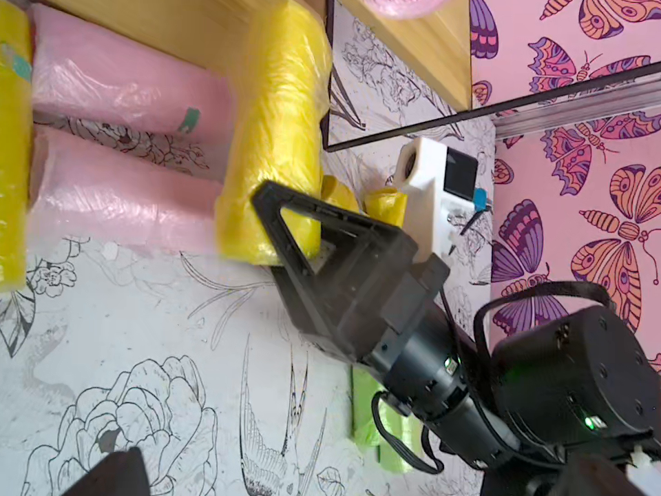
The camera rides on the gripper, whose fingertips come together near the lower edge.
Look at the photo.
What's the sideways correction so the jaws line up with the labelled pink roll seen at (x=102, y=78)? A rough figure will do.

15 cm left.

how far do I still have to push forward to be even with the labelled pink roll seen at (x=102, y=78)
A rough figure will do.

22 cm.

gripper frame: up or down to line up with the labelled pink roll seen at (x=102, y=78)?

Up.

